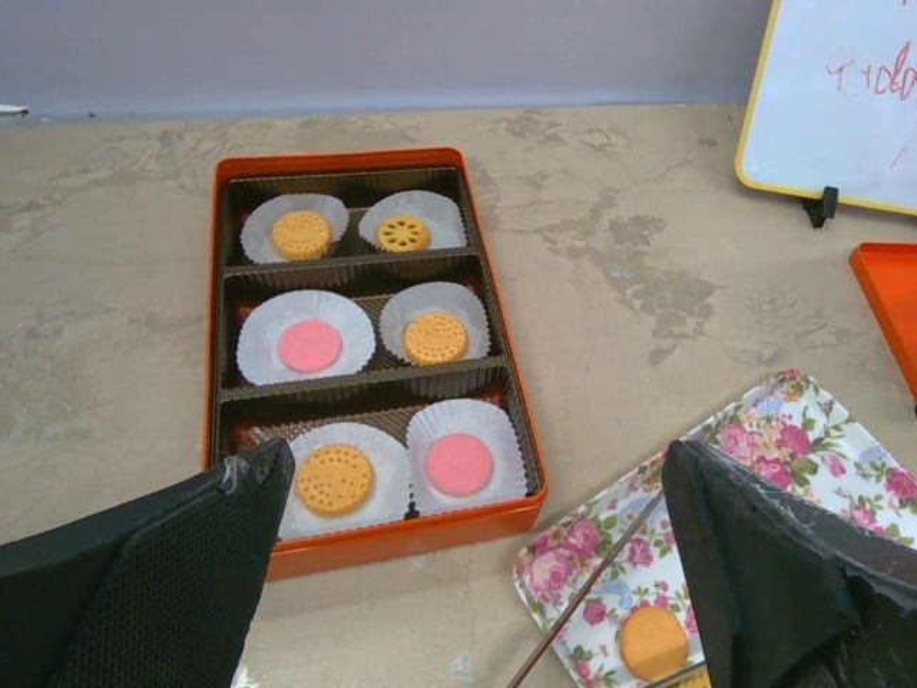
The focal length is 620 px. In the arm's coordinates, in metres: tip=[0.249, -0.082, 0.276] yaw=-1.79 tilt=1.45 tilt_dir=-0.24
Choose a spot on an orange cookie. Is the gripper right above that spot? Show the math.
Orange cookie: pixel (334, 476)
Going straight down, the gripper lands at: (452, 652)
Gap right in the picture ≈ -0.082 m
Gap up in the picture ≈ 0.098 m
Picture right, in the arm's axes = (cos(yaw), sin(yaw)) = (cos(-1.79), sin(-1.79)) = (-0.217, -0.976)
Picture up, in the arm's axes = (-sin(yaw), cos(yaw)) = (0.976, -0.217)
Move = gap right × picture right + gap up × picture up = -0.082 × (-0.217, -0.976) + 0.098 × (0.976, -0.217) = (0.113, 0.059) m
Goal = tip + move = (0.249, -0.082) + (0.113, 0.059) = (0.362, -0.023) m
Distance to move = √(0.113² + 0.059²) = 0.127 m
Lined up (within 0.02 m)? 0.127 ≥ 0.02, so no
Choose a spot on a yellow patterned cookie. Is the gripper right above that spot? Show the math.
Yellow patterned cookie: pixel (301, 235)
Going straight down, the gripper lands at: (452, 652)
Gap right in the picture ≈ -0.142 m
Gap up in the picture ≈ 0.299 m
Picture right, in the arm's axes = (cos(yaw), sin(yaw)) = (cos(-1.79), sin(-1.79)) = (-0.217, -0.976)
Picture up, in the arm's axes = (-sin(yaw), cos(yaw)) = (0.976, -0.217)
Move = gap right × picture right + gap up × picture up = -0.142 × (-0.217, -0.976) + 0.299 × (0.976, -0.217) = (0.323, 0.074) m
Goal = tip + move = (0.249, -0.082) + (0.323, 0.074) = (0.572, -0.008) m
Distance to move = √(0.323² + 0.074²) = 0.331 m
Lined up (within 0.02 m)? 0.331 ≥ 0.02, so no
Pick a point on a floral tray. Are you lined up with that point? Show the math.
Floral tray: pixel (785, 429)
Going straight down, the gripper lands at: (452, 652)
Gap right in the picture ≈ 0.250 m
Gap up in the picture ≈ 0.162 m
Picture right, in the arm's axes = (cos(yaw), sin(yaw)) = (cos(-1.79), sin(-1.79)) = (-0.217, -0.976)
Picture up, in the arm's axes = (-sin(yaw), cos(yaw)) = (0.976, -0.217)
Move = gap right × picture right + gap up × picture up = 0.250 × (-0.217, -0.976) + 0.162 × (0.976, -0.217) = (0.104, -0.279) m
Goal = tip + move = (0.249, -0.082) + (0.104, -0.279) = (0.353, -0.361) m
Distance to move = √(0.104² + (-0.279)²) = 0.298 m
Lined up (within 0.02 m)? 0.298 ≥ 0.02, so no
